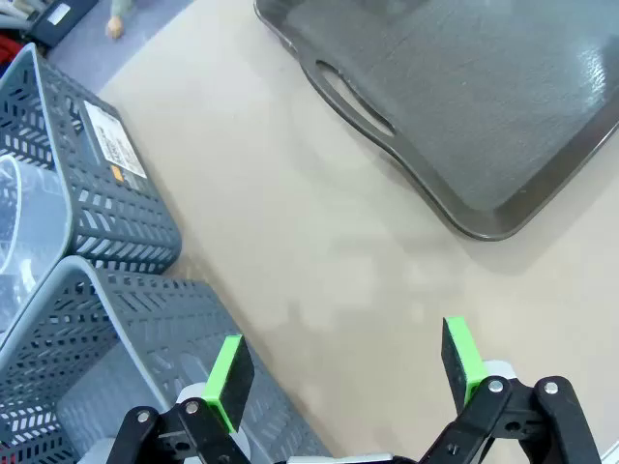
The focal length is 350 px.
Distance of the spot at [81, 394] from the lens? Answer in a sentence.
The spot at [81, 394] sits 28.9 cm from the camera.

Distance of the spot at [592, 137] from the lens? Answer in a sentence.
The spot at [592, 137] sits 19.3 cm from the camera.

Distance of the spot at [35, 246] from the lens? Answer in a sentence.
The spot at [35, 246] sits 20.0 cm from the camera.

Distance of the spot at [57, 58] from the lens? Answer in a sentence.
The spot at [57, 58] sits 177.7 cm from the camera.

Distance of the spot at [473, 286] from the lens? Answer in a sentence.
The spot at [473, 286] sits 22.4 cm from the camera.

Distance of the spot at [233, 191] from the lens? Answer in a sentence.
The spot at [233, 191] sits 27.3 cm from the camera.

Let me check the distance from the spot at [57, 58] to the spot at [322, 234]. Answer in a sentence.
The estimated distance from the spot at [322, 234] to the spot at [57, 58] is 268.5 cm.

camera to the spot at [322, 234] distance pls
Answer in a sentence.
The depth of the spot at [322, 234] is 25.3 cm.

